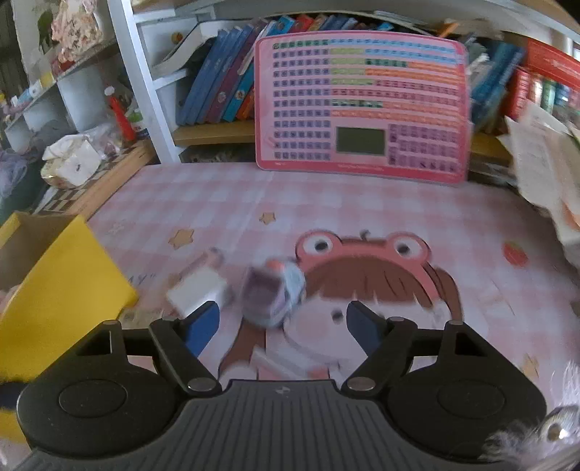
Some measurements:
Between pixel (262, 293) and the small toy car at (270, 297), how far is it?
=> around 0.8 cm
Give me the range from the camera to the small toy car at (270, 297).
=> around 20.3 cm
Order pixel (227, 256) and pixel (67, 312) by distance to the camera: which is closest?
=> pixel (67, 312)
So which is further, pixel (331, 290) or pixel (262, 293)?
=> pixel (331, 290)
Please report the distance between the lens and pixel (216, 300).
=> around 23.2 cm
